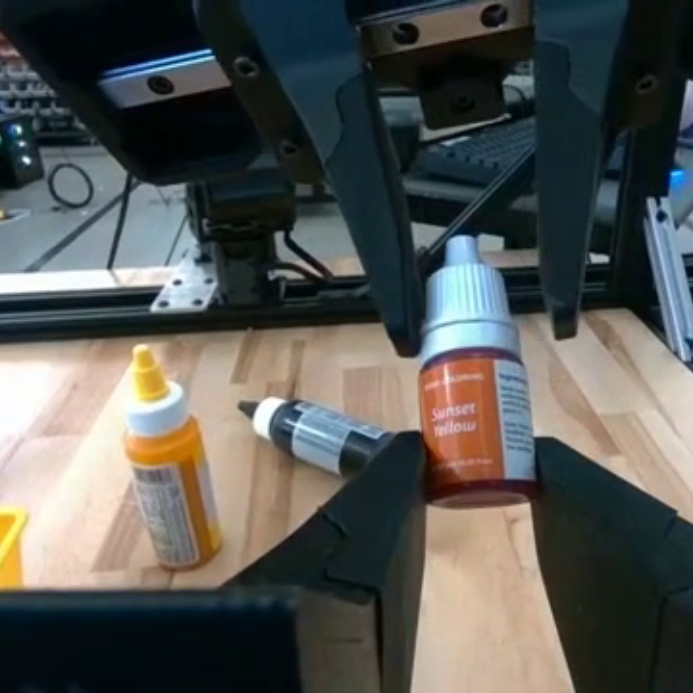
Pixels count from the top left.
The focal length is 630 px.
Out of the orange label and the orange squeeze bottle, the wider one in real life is the orange squeeze bottle.
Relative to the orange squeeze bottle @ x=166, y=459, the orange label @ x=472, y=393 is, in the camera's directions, 4.9 inches right, 1.7 inches up and 7.5 inches back.
